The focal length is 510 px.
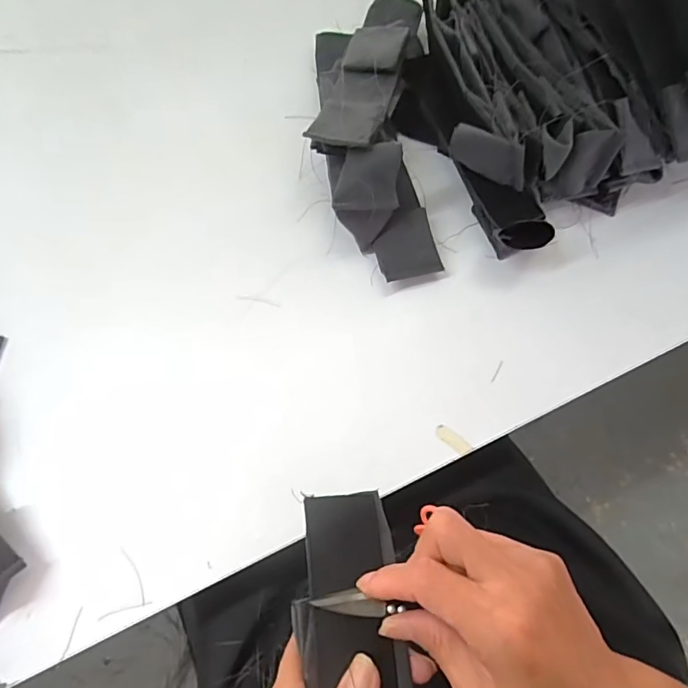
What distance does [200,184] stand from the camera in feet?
1.401

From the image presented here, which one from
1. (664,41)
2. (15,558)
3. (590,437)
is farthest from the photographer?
(590,437)

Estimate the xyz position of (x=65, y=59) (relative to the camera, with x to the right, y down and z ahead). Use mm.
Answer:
(-243, -248, 447)

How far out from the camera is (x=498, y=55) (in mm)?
386

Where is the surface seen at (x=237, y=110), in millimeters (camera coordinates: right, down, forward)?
(-92, -202, 443)

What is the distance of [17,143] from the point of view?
0.417 metres

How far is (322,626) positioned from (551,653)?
0.101 meters

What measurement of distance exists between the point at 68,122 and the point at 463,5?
0.338 meters

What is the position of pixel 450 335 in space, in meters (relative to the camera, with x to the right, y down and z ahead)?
(0.080, -0.006, 0.383)

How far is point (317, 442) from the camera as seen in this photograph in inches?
14.30

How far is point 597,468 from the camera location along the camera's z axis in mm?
1121

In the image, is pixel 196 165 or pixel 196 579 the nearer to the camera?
pixel 196 579

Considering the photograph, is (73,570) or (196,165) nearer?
(73,570)

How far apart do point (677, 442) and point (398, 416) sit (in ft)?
3.509

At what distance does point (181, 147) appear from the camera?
43.6 cm

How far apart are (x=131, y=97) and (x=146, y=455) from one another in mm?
307

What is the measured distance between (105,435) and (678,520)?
117.0 centimetres

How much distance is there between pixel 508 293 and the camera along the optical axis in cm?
39.5

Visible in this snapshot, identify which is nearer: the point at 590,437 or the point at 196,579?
the point at 196,579

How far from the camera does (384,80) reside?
39.8cm

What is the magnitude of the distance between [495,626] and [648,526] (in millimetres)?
1091

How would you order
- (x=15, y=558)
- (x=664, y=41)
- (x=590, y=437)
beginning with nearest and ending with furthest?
1. (x=15, y=558)
2. (x=664, y=41)
3. (x=590, y=437)

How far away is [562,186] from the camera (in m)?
0.368
